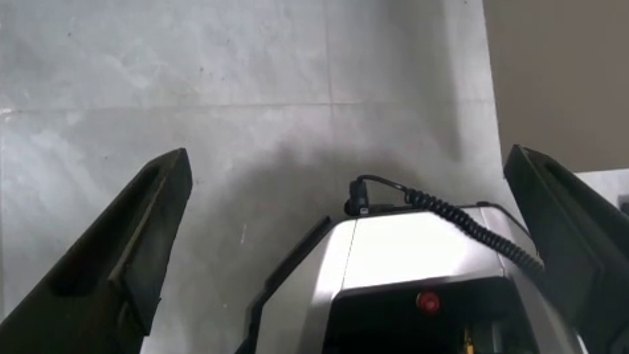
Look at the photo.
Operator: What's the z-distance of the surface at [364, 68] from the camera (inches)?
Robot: 32.6 in
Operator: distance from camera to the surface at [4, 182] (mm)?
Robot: 692 mm
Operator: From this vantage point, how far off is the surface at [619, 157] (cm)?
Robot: 53.4 cm
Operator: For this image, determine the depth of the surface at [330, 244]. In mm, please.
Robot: 540 mm
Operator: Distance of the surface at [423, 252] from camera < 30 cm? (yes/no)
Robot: No
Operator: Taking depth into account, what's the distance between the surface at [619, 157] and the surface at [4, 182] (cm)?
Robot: 89.0 cm
